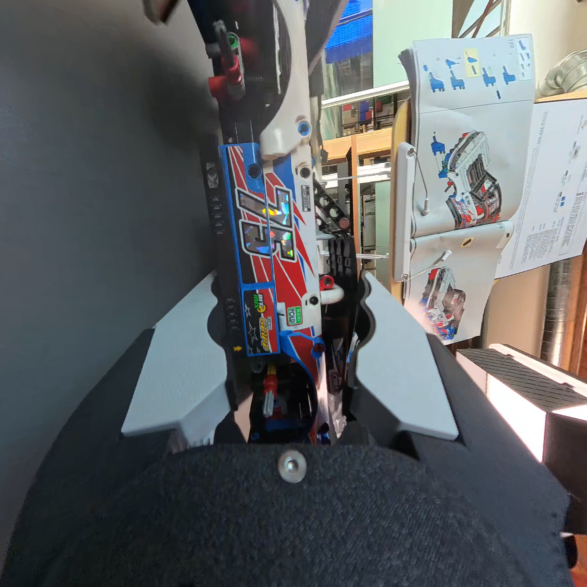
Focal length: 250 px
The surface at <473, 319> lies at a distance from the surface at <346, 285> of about 21 inches.
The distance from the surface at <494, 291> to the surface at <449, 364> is 172 inches.
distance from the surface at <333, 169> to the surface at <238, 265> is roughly 85 inches
